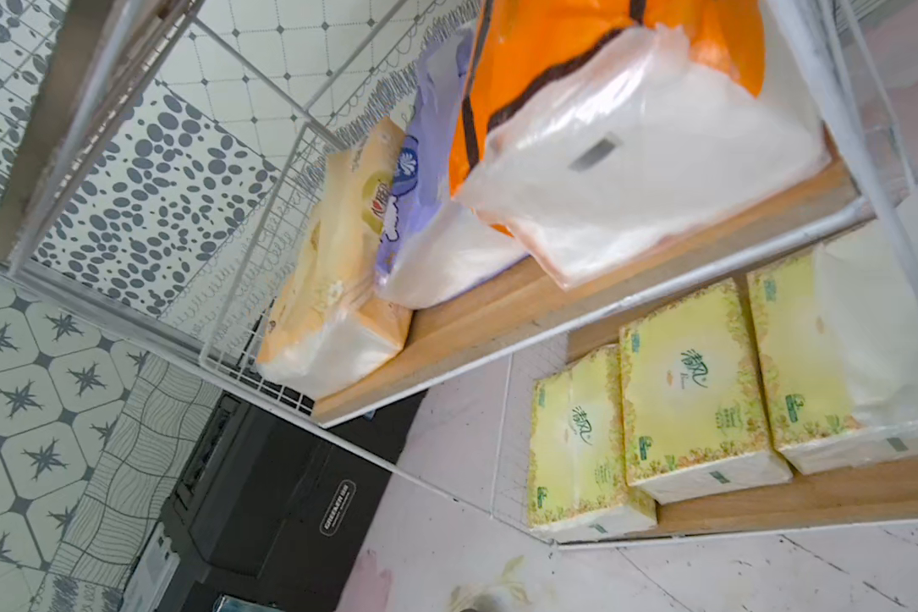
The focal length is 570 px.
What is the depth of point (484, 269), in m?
0.251
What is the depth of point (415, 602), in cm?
57.7
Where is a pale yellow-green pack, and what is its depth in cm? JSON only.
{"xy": [690, 380], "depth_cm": 38.0}
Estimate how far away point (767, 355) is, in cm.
35.2
